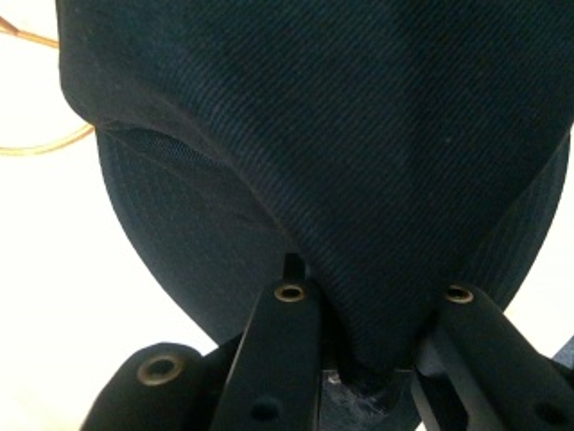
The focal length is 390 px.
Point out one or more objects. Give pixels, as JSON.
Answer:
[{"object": "hat", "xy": [336, 115]}]

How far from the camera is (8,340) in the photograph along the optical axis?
0.262 m

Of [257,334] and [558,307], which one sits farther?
[558,307]

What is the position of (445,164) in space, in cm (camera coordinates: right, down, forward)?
(3.1, -1.0, 7.4)

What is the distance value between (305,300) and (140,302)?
0.700 ft

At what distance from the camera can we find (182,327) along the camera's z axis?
0.855 ft

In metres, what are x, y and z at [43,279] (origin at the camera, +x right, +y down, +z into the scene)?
(-0.158, 0.042, 0.263)

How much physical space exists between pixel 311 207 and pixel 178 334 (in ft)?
0.703

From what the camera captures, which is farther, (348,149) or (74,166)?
(74,166)

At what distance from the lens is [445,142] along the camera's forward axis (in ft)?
0.243

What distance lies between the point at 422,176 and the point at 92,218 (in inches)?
9.59

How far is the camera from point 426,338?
0.077 metres

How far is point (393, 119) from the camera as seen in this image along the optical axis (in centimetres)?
7.3

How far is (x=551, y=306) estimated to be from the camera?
255 millimetres

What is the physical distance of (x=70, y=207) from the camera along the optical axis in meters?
0.264

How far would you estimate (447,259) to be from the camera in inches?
3.03

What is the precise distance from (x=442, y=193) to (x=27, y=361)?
0.949 feet
